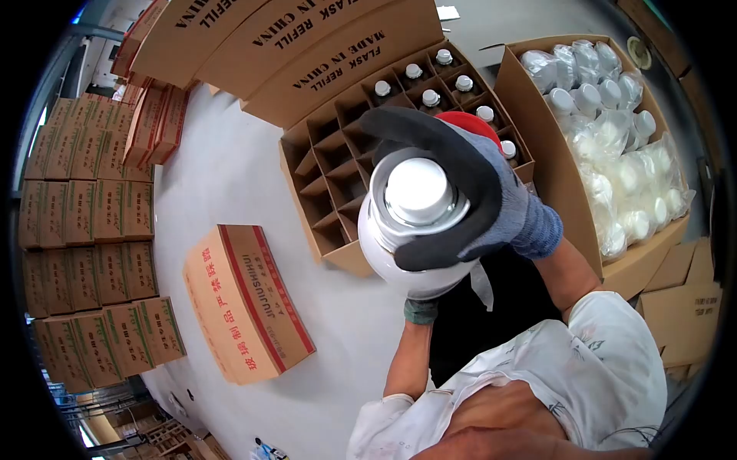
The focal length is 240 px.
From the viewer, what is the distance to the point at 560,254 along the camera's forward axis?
0.586 ft

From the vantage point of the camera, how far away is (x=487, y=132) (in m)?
0.490

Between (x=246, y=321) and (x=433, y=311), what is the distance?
0.749m

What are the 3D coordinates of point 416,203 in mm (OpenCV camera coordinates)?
(30, -15, 144)

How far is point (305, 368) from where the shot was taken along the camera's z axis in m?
1.048

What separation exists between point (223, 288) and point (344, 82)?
0.888 meters

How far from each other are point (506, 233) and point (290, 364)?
952mm

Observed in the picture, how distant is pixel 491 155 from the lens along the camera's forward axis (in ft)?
0.410

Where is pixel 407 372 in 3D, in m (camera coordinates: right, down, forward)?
(0.065, 0.245, 0.343)

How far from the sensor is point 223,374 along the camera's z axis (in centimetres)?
88.1

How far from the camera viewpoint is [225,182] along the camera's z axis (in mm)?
1259

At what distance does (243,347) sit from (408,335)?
2.535 ft

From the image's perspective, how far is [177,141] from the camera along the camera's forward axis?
164.6cm

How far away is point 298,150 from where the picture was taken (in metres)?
0.755

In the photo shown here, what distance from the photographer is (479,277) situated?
0.640 metres

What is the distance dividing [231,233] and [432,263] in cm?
100.3

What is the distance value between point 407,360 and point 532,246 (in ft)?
0.927

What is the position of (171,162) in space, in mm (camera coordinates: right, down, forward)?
(-2080, -693, 1747)
